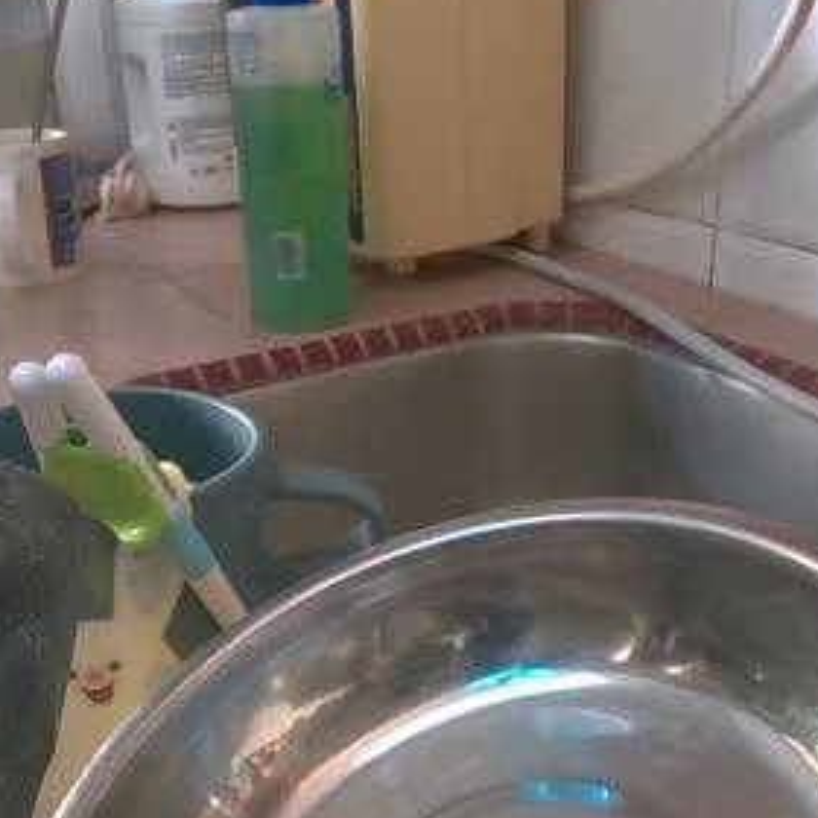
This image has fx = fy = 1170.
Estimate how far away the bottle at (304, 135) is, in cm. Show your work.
Real size ≈ 5.9 cm
Opposite edges: (239, 141), (347, 132)
Size in the image = √((347 - 239)² + (141 - 132)²) = 108 px
Depth = focal length · real size / size in the image = 1170 · 5.9 / 108 = 63.9 cm
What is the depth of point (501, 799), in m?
0.20
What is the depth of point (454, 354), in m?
0.68
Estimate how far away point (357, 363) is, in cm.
65.7
